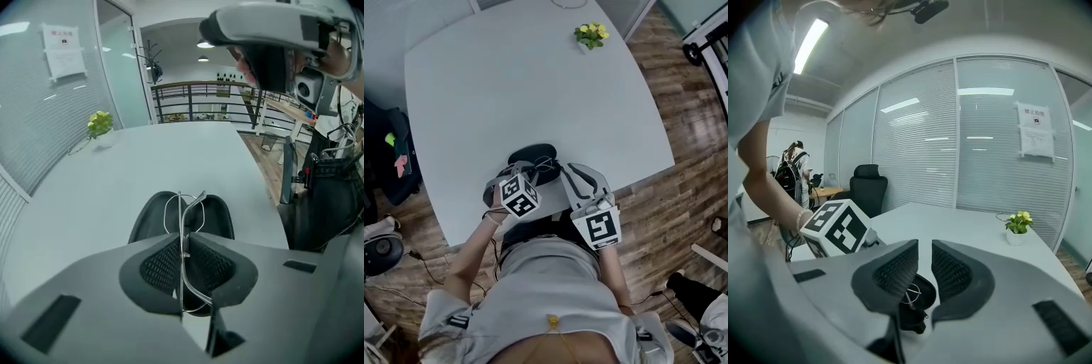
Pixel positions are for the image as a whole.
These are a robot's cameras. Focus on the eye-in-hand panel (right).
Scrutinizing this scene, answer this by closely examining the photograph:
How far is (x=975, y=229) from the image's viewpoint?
495 mm

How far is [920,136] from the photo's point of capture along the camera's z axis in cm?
100.3

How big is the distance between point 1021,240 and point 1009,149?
68.5cm

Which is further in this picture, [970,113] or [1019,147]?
[970,113]

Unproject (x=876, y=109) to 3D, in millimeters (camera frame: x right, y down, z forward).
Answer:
(-476, -987, 1315)

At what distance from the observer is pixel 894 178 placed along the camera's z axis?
120.5cm

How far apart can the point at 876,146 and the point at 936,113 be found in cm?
81.0

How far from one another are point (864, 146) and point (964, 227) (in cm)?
153.6

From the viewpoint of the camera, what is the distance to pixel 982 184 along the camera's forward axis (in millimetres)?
745

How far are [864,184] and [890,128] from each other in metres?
0.71

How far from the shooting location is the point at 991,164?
69.9cm

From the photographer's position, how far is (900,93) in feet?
3.63

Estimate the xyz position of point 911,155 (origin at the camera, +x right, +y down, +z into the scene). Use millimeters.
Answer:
(14, -267, 1067)

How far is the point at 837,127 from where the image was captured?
197.1 cm

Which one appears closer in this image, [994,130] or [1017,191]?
[1017,191]

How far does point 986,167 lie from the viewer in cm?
72.2

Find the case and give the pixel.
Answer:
[916,302]

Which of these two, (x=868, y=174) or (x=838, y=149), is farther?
(x=838, y=149)
